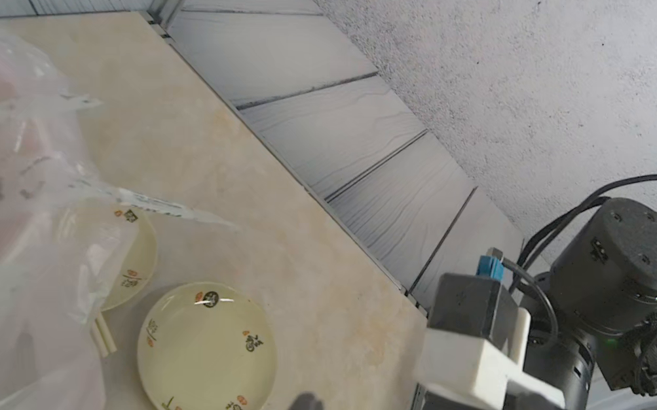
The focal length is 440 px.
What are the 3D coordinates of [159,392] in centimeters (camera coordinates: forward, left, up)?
(46.4, 14.9, -16.0)

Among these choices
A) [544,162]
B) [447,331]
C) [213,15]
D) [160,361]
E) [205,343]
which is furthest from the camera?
[213,15]

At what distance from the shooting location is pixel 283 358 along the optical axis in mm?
572

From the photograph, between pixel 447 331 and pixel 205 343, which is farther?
pixel 205 343

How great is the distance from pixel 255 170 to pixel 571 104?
508mm

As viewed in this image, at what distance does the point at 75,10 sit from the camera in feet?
2.171

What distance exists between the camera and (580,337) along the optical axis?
9.63 inches

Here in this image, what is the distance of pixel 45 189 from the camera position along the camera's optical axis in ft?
0.758

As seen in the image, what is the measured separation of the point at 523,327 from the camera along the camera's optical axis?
176 mm

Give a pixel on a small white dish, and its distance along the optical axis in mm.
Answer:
(206,356), 509 mm

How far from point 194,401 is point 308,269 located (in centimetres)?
24.3

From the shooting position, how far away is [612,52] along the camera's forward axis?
0.561m

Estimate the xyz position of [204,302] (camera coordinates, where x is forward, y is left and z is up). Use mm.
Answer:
(533, 130, -98)

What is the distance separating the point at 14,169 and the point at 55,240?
1.38 inches

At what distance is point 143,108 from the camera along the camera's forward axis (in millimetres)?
654

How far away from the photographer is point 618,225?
0.215 metres

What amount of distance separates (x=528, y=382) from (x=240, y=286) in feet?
1.470

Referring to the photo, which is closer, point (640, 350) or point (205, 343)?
point (640, 350)
